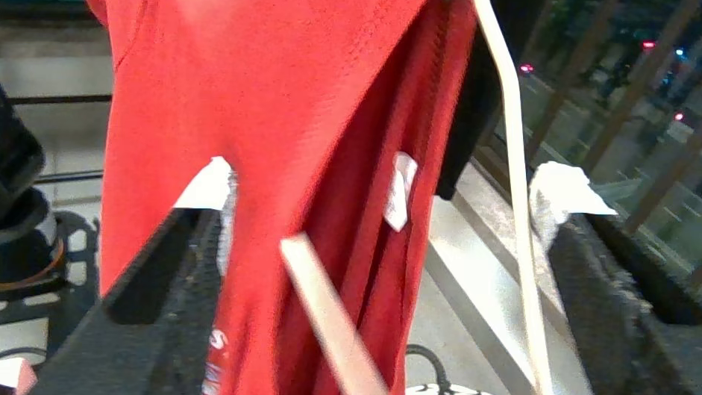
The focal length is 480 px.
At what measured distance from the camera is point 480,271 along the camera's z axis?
1.09 meters

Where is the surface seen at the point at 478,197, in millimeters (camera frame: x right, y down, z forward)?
(293, -1, 1105)

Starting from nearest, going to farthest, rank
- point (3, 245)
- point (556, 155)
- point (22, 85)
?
point (3, 245) → point (556, 155) → point (22, 85)

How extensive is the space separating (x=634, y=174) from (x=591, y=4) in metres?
0.32

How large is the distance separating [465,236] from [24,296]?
867mm

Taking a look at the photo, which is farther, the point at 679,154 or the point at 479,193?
the point at 479,193

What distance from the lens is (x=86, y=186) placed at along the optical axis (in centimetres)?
130.2

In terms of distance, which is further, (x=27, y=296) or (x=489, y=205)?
(x=489, y=205)

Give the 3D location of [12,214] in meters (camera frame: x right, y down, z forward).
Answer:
(-0.312, 0.016, 0.439)

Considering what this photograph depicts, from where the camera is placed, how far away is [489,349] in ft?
3.50

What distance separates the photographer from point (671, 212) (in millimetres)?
819

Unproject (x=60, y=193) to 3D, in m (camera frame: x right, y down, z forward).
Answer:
(-0.769, -0.011, 1.266)

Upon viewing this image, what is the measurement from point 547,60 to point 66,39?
1239 millimetres

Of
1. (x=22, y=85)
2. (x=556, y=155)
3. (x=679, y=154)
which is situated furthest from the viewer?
(x=22, y=85)

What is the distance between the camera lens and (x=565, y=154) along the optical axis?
3.262 ft

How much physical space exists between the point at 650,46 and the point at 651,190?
242 mm

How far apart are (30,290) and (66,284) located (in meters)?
0.03

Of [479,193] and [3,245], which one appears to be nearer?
[3,245]

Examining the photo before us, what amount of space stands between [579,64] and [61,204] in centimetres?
125.6

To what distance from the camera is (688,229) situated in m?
0.80

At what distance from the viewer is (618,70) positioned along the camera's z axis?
2.837ft

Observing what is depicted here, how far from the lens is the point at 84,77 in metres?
1.40

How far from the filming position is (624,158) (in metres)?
0.88
